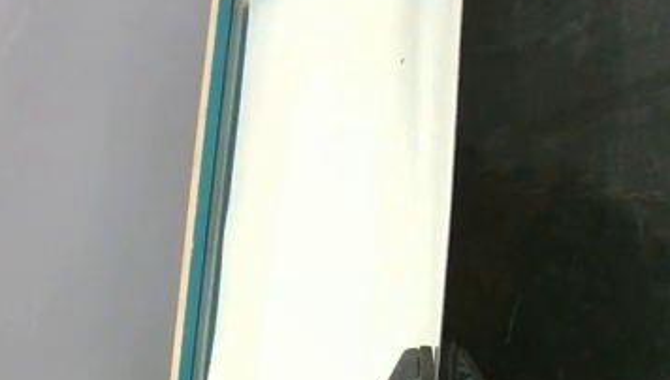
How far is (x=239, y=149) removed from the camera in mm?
484

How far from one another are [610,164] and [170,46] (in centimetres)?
44.8

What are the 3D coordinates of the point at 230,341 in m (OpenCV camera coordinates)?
(-0.056, 0.085, 0.456)

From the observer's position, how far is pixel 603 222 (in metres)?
0.221

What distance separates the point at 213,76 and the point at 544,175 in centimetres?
29.3

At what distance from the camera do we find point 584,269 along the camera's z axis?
225 mm

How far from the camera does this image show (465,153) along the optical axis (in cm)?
28.7

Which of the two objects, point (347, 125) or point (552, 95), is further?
point (347, 125)

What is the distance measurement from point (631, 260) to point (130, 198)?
46.1 cm

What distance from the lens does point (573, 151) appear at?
0.776 ft

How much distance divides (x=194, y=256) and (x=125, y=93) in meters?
0.174

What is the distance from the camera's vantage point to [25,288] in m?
0.587

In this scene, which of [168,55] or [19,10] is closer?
[19,10]

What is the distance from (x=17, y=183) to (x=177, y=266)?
12.2cm

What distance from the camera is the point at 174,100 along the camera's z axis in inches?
24.39

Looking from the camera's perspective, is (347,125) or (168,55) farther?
(168,55)

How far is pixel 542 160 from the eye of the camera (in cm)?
24.9

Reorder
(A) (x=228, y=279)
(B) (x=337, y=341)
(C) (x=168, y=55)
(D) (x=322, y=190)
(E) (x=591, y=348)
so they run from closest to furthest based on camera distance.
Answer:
(E) (x=591, y=348), (B) (x=337, y=341), (D) (x=322, y=190), (A) (x=228, y=279), (C) (x=168, y=55)

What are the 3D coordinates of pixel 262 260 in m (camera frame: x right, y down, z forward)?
(-0.036, 0.037, 0.430)

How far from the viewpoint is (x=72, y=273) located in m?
0.600

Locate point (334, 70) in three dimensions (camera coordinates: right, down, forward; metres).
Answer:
(0.001, -0.053, 0.380)

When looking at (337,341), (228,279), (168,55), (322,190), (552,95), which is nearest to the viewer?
(552,95)

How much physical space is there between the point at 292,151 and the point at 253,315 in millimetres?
88
